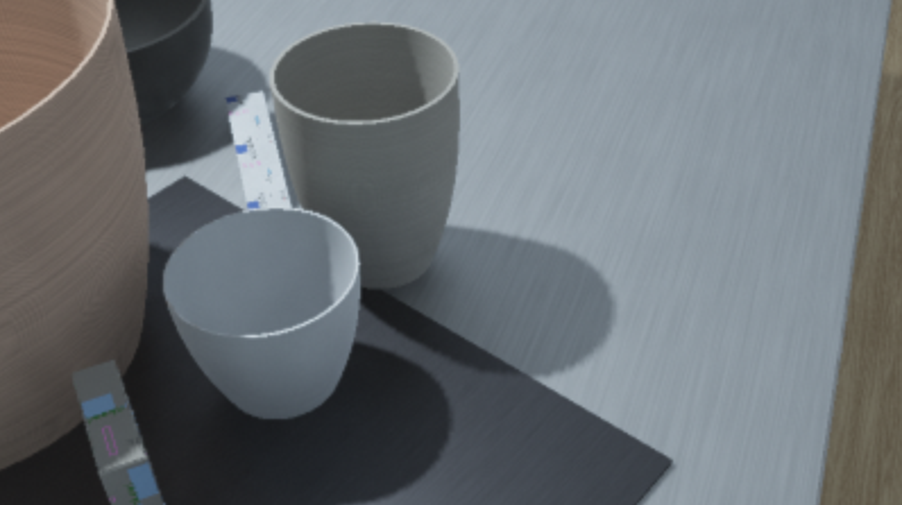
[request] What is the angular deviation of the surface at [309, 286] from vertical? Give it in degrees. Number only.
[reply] 15
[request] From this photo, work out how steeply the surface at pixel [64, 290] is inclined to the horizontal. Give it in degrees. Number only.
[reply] 82
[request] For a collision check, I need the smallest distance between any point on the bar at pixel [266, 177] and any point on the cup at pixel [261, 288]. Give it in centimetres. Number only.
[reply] 7
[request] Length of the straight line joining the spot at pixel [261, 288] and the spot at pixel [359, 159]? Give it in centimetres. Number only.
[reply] 9
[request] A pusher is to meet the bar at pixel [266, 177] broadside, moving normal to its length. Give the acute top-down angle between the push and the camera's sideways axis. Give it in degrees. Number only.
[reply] 13
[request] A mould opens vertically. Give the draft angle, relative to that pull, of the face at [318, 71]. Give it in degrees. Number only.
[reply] 1
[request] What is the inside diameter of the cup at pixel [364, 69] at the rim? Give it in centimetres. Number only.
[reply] 9
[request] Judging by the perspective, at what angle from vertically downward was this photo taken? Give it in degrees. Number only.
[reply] 49
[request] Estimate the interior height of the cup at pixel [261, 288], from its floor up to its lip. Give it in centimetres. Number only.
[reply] 7
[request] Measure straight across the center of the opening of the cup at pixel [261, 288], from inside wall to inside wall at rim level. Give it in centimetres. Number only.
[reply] 8
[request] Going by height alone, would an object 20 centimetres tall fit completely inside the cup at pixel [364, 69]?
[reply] no
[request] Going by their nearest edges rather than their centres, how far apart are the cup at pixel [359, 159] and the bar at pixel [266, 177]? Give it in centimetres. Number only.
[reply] 2
